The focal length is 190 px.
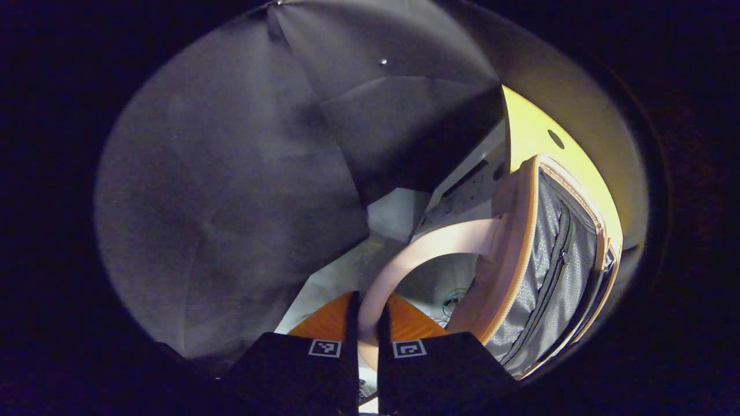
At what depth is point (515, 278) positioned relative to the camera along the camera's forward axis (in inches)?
2.93

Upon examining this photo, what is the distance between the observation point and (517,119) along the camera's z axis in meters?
0.226

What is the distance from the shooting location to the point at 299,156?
0.295m

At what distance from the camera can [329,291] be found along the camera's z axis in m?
0.830

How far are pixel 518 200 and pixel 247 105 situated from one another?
1.051 feet

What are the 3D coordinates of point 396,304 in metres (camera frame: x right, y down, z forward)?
(0.016, 0.073, 0.115)

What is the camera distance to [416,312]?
10.3 cm

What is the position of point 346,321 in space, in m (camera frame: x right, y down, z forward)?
(-0.016, 0.074, 0.092)

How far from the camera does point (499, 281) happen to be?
0.086 metres

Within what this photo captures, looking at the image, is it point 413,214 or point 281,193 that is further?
point 413,214

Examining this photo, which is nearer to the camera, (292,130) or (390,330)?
(390,330)

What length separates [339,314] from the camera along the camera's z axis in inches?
3.97

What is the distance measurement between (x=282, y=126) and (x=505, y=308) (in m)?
0.341

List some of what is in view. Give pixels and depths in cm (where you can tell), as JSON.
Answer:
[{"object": "suitcase", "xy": [520, 242], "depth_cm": 8.4}, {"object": "yellow wooden table", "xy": [532, 127]}]

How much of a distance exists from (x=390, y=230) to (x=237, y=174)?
0.839m

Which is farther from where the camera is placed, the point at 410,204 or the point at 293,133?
the point at 410,204

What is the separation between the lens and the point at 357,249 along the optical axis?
93.1 centimetres

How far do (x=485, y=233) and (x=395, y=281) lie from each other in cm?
6.8
